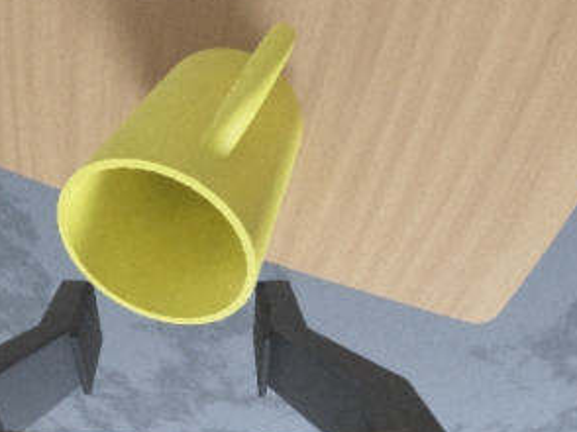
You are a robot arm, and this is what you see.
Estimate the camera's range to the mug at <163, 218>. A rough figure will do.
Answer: 0.23 meters.
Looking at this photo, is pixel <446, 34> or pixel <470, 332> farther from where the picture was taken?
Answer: Pixel <470, 332>.
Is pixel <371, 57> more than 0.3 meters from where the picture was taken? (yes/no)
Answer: No.
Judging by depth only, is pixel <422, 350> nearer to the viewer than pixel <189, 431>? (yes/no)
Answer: Yes.
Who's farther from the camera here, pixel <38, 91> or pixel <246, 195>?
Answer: Pixel <38, 91>.
